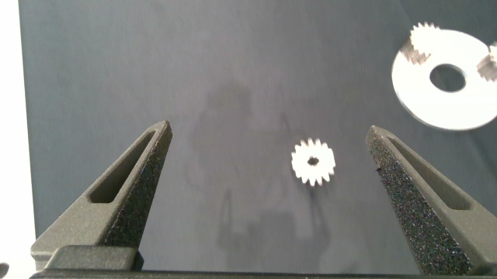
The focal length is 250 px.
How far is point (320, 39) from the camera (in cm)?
37.4
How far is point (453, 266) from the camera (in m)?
0.07
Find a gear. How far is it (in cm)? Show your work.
Pixel: (313, 158)
Opposite edges: (292, 162), (335, 162)
Size in pixels = 335 - 292 = 43 px
Physical size ≈ 5.0 cm
Depth = focal length × physical size / size in pixels = 250 × 5.0 / 43 = 29.1 cm
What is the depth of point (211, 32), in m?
0.39
